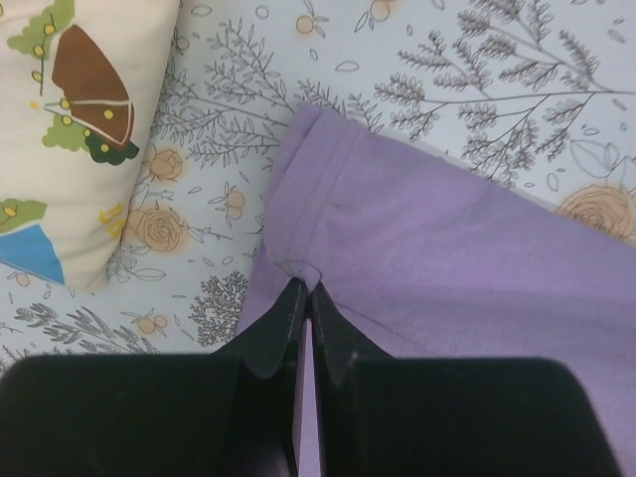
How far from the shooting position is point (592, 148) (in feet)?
0.623

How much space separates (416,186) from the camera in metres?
0.197

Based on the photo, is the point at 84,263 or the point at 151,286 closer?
the point at 84,263

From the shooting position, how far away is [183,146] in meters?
0.217

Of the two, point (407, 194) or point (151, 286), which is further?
point (151, 286)

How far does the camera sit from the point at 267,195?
0.198m

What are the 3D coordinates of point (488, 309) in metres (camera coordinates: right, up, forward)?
(0.097, -0.037, 0.212)

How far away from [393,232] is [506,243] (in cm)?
6.0

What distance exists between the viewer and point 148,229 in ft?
0.767

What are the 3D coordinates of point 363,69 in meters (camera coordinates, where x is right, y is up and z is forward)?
(0.027, 0.087, 0.194)

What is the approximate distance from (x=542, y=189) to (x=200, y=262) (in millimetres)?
193

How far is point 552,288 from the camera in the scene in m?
0.206

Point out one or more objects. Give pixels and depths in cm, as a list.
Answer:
- printed cream cloth (70,129): 18.1 cm

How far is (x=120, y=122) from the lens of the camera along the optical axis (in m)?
0.184

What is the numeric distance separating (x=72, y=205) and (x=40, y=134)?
0.119 feet

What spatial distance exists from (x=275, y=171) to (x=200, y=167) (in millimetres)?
50

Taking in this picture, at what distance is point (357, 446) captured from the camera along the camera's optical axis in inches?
1.37

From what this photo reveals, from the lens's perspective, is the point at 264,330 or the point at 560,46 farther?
the point at 560,46
